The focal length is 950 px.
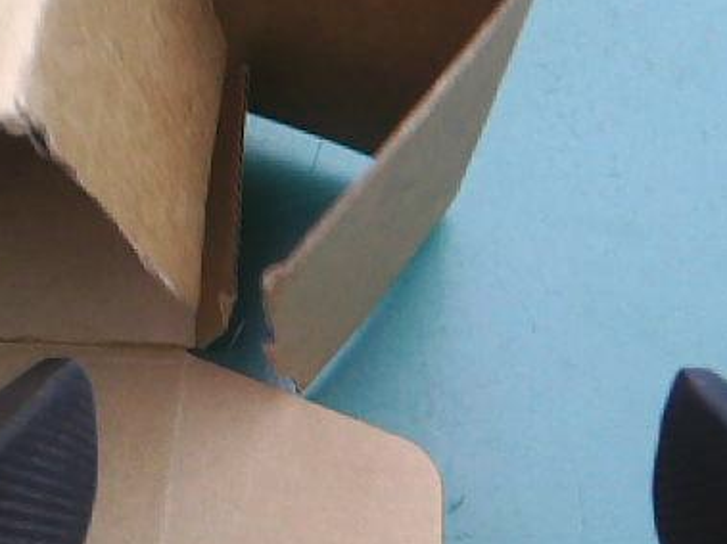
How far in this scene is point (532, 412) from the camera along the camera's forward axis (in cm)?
36.5

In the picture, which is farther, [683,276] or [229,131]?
[683,276]

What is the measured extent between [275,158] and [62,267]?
95mm

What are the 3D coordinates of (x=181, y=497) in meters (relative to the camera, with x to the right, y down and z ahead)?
(-0.065, 0.080, 0.352)

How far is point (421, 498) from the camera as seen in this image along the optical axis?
0.35 meters

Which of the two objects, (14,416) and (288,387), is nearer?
(14,416)

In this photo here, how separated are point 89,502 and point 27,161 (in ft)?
0.96

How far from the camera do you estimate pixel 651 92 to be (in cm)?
40.8

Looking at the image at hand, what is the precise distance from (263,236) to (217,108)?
0.229 ft

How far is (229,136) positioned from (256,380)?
0.10 meters

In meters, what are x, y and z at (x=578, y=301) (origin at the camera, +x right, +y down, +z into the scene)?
(0.085, 0.012, 0.379)

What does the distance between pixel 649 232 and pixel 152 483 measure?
8.53 inches

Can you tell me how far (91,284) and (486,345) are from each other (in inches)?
6.13

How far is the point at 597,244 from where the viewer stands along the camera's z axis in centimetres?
38.6

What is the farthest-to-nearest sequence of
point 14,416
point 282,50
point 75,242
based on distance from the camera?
point 75,242 → point 282,50 → point 14,416

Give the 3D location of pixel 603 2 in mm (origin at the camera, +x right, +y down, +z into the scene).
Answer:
(109, -123, 423)

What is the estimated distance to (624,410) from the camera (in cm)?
36.6

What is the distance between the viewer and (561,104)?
406 millimetres

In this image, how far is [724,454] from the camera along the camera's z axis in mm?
104

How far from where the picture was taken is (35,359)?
0.36 metres

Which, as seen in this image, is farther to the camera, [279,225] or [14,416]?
[279,225]

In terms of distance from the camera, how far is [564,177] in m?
0.40

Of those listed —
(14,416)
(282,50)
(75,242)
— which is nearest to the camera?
(14,416)
